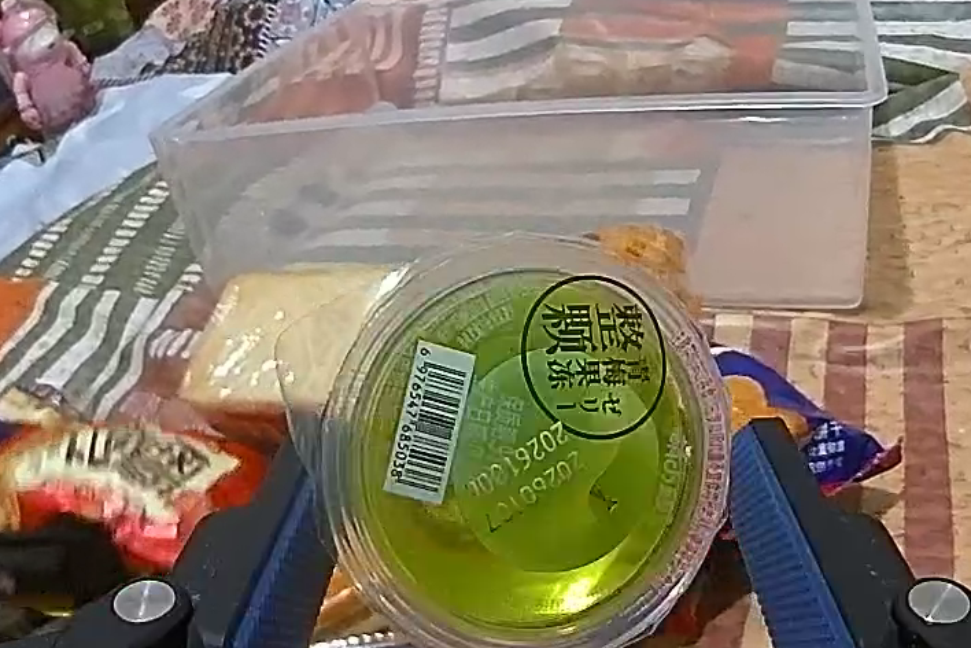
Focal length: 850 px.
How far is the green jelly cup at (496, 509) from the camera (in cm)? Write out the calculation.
Real size ~ 5.6 cm
Endpoints: (426, 646), (625, 264)
Size in pixels = sqrt((625 - 426)**2 + (646 - 264)**2) = 431 px
Distance = focal length * real size / size in pixels = 850 * 5.6 / 431 = 11.0 cm
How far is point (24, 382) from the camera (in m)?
0.321
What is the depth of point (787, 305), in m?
0.258
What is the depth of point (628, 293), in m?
0.112
